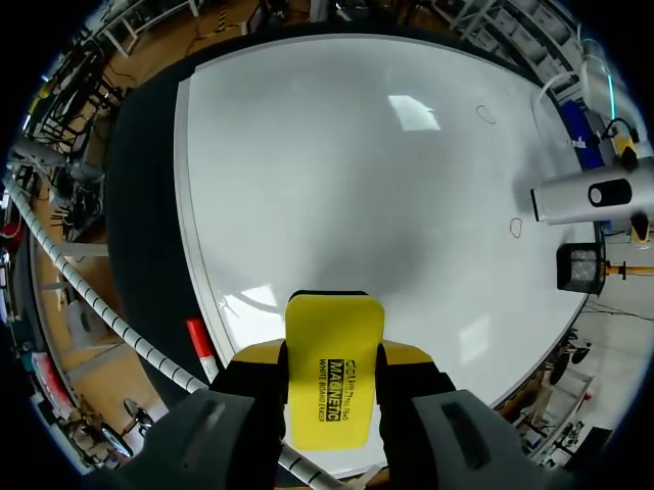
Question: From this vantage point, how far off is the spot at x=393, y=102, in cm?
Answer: The camera is 18.5 centimetres from the spot at x=393, y=102.

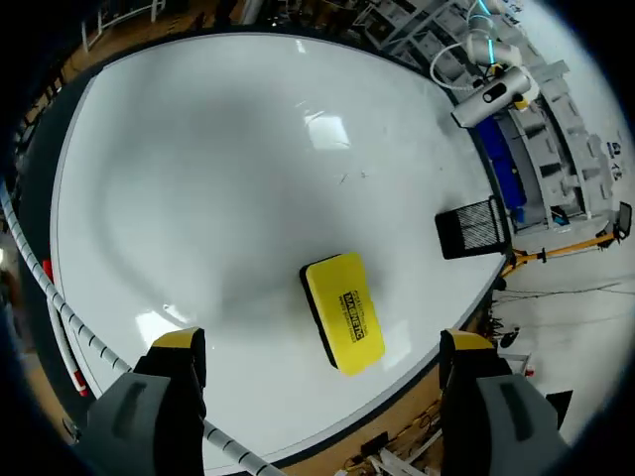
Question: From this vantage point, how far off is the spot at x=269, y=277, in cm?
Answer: The camera is 17.0 centimetres from the spot at x=269, y=277.

